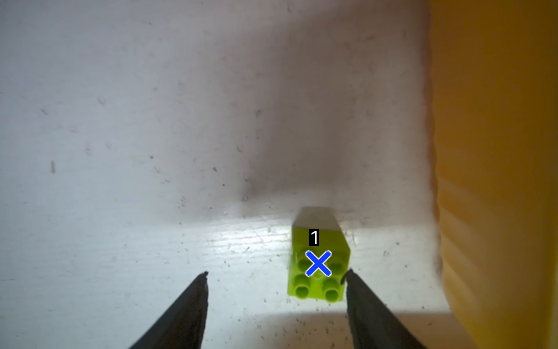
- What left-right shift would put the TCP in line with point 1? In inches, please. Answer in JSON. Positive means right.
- {"right_in": 0.9}
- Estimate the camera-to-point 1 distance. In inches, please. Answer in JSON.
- {"answer_in": 4.2}
